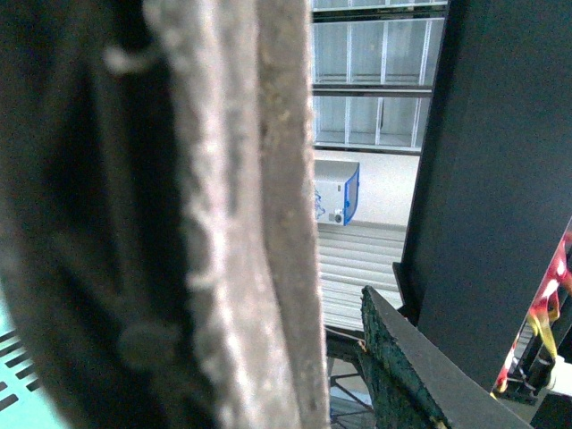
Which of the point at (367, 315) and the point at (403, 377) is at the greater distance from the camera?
the point at (367, 315)
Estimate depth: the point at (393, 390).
about 77 mm
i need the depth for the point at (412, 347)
about 74 mm
